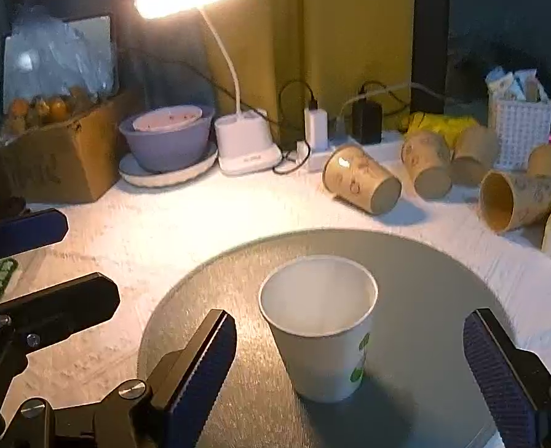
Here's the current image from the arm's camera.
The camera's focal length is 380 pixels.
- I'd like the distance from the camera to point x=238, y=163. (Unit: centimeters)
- 60.8cm
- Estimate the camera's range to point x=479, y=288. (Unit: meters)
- 0.310m
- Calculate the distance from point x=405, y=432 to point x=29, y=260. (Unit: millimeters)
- 475mm
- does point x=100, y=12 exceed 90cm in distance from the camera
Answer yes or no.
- No
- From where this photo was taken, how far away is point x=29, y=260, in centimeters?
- 42.7cm
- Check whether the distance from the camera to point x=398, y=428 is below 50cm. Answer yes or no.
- Yes
